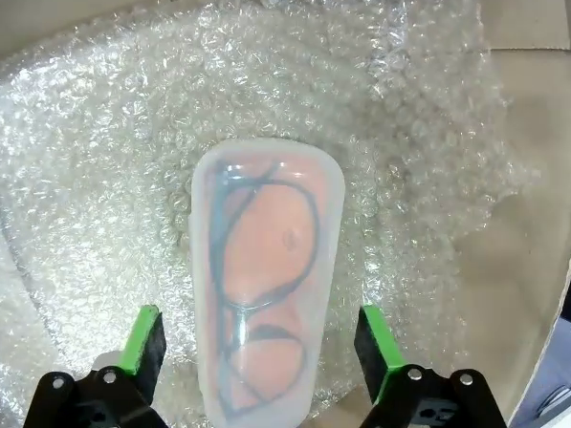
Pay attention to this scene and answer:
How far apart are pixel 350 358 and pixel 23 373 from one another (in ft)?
0.722

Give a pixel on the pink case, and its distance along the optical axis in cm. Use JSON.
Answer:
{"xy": [267, 291], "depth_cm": 14.8}

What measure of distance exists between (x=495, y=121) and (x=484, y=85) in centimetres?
1.2

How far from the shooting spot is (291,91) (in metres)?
0.138

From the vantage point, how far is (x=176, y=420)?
18.7 centimetres

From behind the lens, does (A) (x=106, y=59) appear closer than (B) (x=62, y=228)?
Yes

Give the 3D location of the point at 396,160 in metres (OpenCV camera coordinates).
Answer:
(0.046, -0.023, 0.137)

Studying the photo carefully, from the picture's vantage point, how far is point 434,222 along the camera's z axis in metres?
0.130

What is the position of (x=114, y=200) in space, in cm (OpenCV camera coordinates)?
(-7.9, -0.7, 14.4)

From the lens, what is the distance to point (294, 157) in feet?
0.430

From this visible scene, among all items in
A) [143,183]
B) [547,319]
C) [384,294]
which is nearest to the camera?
[547,319]

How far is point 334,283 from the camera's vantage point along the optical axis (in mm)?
158

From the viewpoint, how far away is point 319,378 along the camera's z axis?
0.183 meters

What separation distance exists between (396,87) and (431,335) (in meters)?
0.116

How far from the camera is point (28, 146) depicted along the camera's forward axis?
129 millimetres

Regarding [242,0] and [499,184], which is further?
[242,0]

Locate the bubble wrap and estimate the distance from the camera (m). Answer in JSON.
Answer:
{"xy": [411, 129], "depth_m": 0.126}

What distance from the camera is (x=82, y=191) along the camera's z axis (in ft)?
0.462

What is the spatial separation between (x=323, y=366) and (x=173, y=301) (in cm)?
9.1
